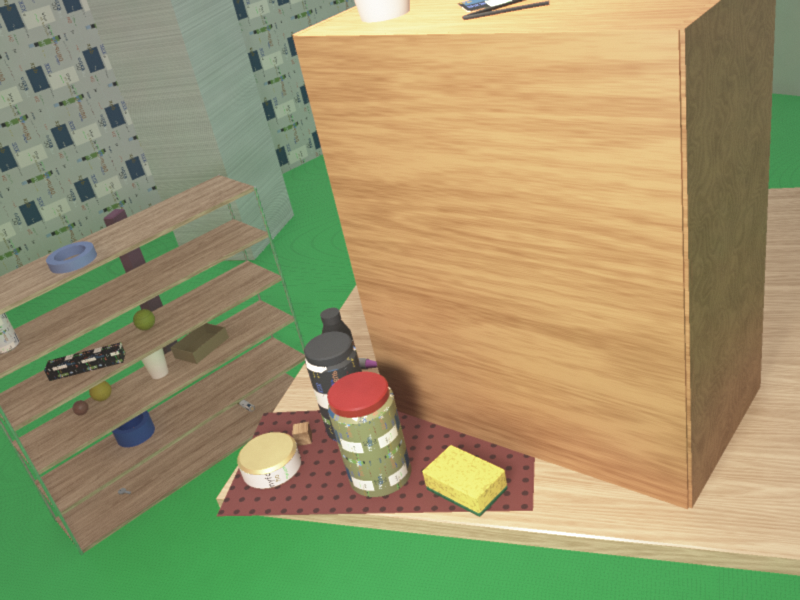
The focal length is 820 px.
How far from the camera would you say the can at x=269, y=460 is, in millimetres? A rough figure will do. 1126 mm
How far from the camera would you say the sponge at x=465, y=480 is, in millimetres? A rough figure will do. 1022 mm
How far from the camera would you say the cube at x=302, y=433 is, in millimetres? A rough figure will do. 1185 mm
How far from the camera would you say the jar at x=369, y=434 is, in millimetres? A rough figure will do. 1014 mm
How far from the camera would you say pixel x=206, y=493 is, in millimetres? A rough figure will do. 2237 mm
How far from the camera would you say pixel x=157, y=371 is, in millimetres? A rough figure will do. 2223 mm
